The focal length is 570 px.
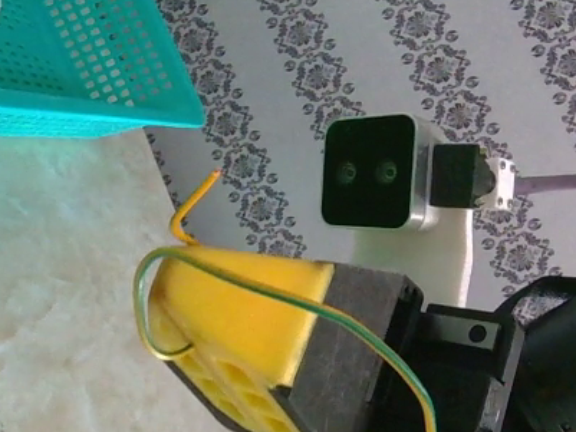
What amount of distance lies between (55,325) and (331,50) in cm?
45.7

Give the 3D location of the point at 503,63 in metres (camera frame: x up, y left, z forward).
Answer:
(0.173, -0.245, 0.638)

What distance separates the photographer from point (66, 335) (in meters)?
0.427

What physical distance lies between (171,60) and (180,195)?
226 millimetres

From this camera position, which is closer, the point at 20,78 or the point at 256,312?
the point at 256,312

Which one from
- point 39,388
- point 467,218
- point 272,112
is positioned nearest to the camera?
point 467,218

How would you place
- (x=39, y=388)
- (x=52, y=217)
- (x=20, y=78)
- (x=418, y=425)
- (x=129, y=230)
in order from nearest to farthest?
1. (x=418, y=425)
2. (x=39, y=388)
3. (x=52, y=217)
4. (x=20, y=78)
5. (x=129, y=230)

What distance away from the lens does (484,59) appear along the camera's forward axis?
25.40 inches

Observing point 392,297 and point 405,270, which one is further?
point 405,270

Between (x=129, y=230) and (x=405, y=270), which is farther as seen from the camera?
(x=129, y=230)

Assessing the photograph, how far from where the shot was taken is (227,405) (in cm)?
15.9

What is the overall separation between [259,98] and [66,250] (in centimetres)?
34.7

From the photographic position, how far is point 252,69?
73.9cm

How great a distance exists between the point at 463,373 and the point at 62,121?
0.371 metres

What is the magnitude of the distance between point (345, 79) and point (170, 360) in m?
0.586

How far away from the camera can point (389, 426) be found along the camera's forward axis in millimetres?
164

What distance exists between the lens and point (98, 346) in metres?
0.451

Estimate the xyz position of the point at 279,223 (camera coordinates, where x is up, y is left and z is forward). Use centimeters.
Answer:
(-1.0, 1.0, 71.8)

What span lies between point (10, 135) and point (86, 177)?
82mm

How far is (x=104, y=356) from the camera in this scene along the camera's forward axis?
1.481 ft

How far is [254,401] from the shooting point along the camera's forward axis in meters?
0.143

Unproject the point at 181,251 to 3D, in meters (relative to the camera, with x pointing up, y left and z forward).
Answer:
(-0.009, 0.025, 0.137)

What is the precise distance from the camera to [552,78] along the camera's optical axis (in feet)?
2.033
